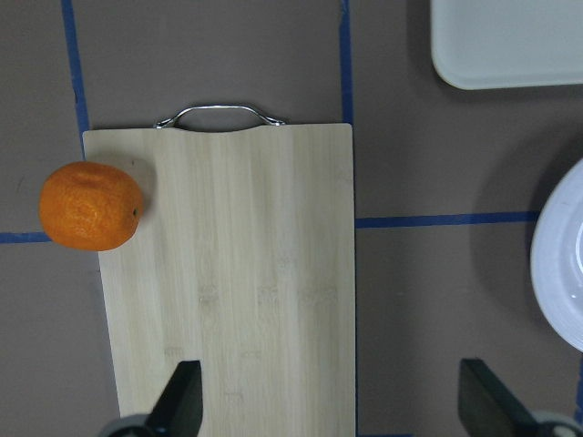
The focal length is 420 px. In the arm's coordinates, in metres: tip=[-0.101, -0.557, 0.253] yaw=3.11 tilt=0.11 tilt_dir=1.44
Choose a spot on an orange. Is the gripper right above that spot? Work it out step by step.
Orange: at (92, 202)
Where the gripper would land: (310, 226)
Gap right in the picture: about -0.167 m
Gap up in the picture: about 0.037 m
Picture right, in the arm's axes = (cos(yaw), sin(yaw)) = (cos(3.11), sin(3.11)) = (-1.000, 0.032)
Picture up, in the arm's axes = (-sin(yaw), cos(yaw)) = (-0.032, -1.000)
Move = gap right * picture right + gap up * picture up = -0.167 * (-1.000, 0.032) + 0.037 * (-0.032, -1.000) = (0.166, -0.042) m
Target = tip + move = (-0.101, -0.557) + (0.166, -0.042) = (0.065, -0.599) m
Length of the move = sqrt(0.166^2 + (-0.042)^2) = 0.171 m
Lined up (within 0.02 m)? 0.171 >= 0.02, so no
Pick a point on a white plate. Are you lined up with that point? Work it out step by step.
White plate: at (557, 245)
Where the gripper would land: (310, 226)
Gap right in the picture: about 0.225 m
Gap up in the picture: about -0.014 m
Picture right, in the arm's axes = (cos(yaw), sin(yaw)) = (cos(3.11), sin(3.11)) = (-1.000, 0.032)
Picture up, in the arm's axes = (-sin(yaw), cos(yaw)) = (-0.032, -1.000)
Move = gap right * picture right + gap up * picture up = 0.225 * (-1.000, 0.032) + (-0.014) * (-0.032, -1.000) = (-0.225, 0.021) m
Target = tip + move = (-0.101, -0.557) + (-0.225, 0.021) = (-0.326, -0.536) m
Length of the move = sqrt((-0.225)^2 + 0.021^2) = 0.226 m
Lined up (within 0.02 m)? 0.226 >= 0.02, so no
